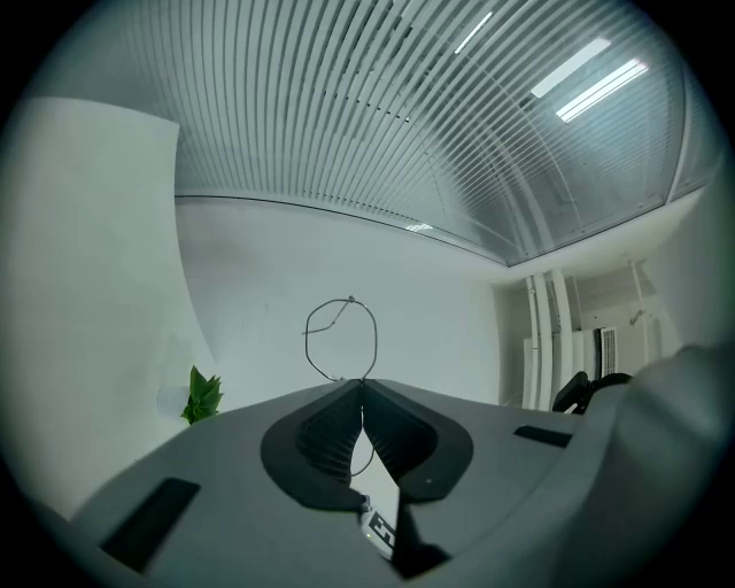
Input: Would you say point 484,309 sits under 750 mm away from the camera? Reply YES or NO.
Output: NO
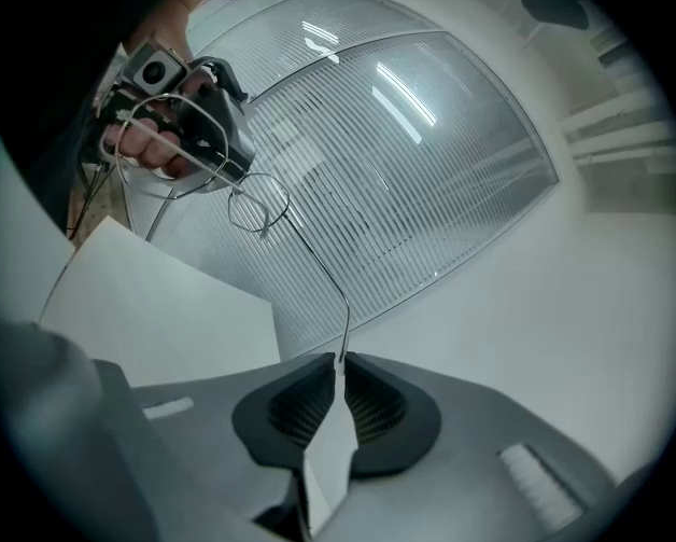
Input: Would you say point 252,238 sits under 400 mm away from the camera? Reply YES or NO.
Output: NO
